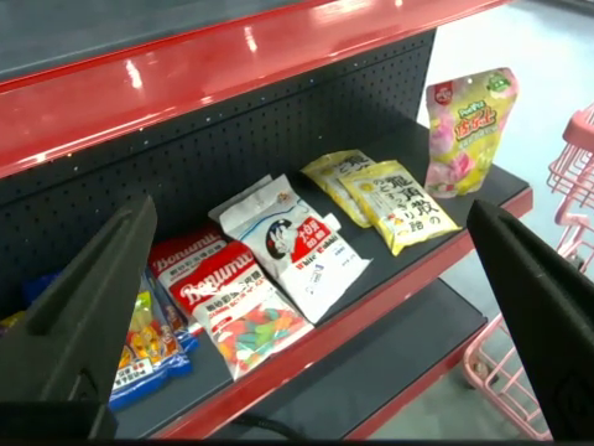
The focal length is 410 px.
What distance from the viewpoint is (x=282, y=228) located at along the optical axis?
0.627 metres

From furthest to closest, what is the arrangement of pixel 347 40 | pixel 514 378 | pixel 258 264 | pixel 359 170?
pixel 514 378 → pixel 359 170 → pixel 258 264 → pixel 347 40

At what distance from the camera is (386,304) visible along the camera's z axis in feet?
2.048

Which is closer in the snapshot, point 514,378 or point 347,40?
point 347,40

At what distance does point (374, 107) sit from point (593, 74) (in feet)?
6.968

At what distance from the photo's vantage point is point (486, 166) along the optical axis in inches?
29.10

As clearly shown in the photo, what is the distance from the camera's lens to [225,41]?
237 millimetres

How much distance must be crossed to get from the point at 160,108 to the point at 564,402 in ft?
0.722

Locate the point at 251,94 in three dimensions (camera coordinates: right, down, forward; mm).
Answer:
(-72, -203, 649)

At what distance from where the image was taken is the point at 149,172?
61.2 centimetres

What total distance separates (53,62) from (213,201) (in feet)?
1.688

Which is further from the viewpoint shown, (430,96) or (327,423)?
(327,423)

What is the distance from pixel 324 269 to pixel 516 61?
236.8 cm

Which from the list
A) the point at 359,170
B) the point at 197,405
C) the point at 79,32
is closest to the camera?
the point at 79,32

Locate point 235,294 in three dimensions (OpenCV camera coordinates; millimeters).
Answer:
(-84, 99, 555)

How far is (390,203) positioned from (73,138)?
560 mm

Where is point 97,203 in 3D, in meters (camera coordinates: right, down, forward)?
(-0.294, -0.027, 0.587)

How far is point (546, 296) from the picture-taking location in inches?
3.75

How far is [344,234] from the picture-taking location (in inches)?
26.75

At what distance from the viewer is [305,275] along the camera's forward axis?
589 millimetres

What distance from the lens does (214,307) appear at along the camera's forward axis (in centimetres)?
54.1

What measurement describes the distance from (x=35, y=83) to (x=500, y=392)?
3.358ft

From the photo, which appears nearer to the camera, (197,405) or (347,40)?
(347,40)
